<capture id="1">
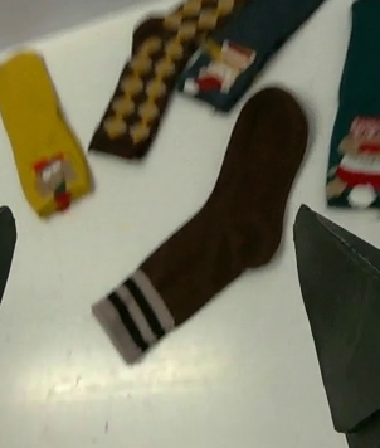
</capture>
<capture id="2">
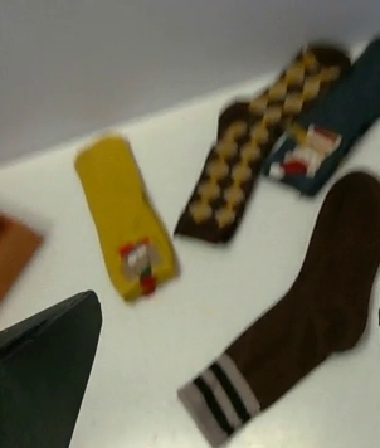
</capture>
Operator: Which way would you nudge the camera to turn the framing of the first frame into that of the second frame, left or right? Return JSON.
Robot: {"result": "left"}
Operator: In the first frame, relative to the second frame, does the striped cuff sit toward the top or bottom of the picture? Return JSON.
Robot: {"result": "top"}
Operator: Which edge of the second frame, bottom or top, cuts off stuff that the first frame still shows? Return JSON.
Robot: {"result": "bottom"}
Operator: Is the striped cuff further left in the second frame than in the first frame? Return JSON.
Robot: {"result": "no"}
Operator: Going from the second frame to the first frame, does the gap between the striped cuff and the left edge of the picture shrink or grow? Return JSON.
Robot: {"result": "shrink"}
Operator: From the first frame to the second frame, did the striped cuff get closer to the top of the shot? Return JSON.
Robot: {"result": "no"}
